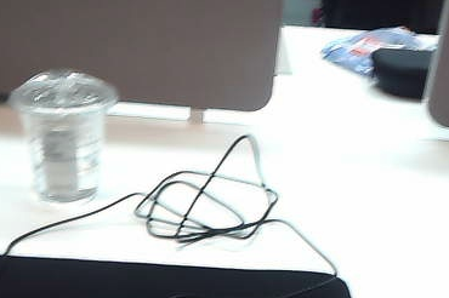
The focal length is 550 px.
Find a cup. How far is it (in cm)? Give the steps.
Position in the image: (61, 104)
Edges: (41, 196), (70, 69)
Apparent size = √((70 - 41)² + (196 - 69)²) = 130 px
Actual size ≈ 12.7 cm
Depth = focal length × actual size / apparent size = 550 × 12.7 / 130 = 53.7 cm
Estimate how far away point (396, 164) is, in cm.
66.6
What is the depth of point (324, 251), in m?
0.49
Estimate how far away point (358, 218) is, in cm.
54.1
